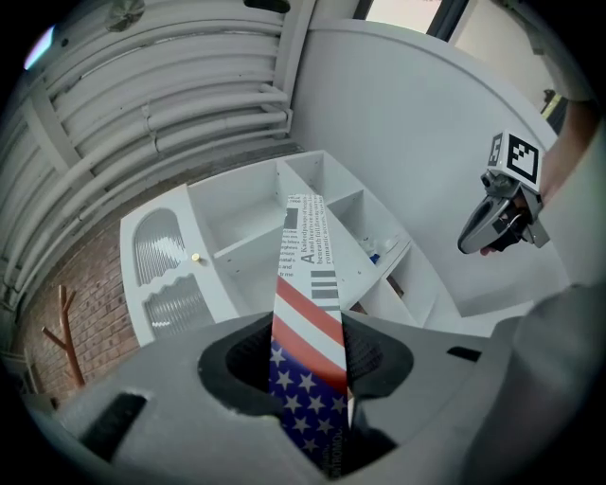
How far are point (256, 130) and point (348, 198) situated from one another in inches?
42.23

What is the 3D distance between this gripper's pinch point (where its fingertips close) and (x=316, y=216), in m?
0.08

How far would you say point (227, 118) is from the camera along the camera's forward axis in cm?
74.5

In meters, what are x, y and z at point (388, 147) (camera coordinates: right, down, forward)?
(0.515, -0.579, 0.697)

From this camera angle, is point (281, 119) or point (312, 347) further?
point (281, 119)

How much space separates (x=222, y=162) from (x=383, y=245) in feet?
4.14

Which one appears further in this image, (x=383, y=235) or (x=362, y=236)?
(x=362, y=236)

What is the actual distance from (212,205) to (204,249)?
0.33 meters

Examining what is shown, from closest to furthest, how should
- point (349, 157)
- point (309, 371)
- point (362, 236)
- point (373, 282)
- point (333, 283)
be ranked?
point (309, 371), point (333, 283), point (373, 282), point (362, 236), point (349, 157)

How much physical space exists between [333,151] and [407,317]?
119.5cm

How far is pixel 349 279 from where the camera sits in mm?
563

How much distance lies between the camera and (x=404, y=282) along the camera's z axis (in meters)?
0.66

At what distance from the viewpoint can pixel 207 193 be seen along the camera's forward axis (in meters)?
0.51

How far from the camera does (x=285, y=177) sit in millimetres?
612

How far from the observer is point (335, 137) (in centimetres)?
95.5

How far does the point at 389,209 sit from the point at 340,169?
0.47 meters

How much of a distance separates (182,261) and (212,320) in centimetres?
17.3

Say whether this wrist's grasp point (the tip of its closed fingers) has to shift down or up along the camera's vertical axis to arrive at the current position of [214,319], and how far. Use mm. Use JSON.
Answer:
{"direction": "down", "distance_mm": 125}

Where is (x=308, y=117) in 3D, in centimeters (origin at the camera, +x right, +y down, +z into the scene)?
(4.1, -112.7, 104.8)

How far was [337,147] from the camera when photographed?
987 millimetres

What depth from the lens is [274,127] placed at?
1038mm

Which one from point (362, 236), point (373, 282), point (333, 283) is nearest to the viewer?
point (333, 283)

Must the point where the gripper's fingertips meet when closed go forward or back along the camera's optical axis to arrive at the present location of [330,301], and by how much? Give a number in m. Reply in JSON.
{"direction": "back", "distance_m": 0.019}

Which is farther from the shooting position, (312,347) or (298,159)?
(298,159)

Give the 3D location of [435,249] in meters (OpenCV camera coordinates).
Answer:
(0.821, 0.044, 0.708)

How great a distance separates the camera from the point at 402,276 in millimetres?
652

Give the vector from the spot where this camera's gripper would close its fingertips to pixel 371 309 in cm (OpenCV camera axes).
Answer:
(28.9, 23.9, 44.9)
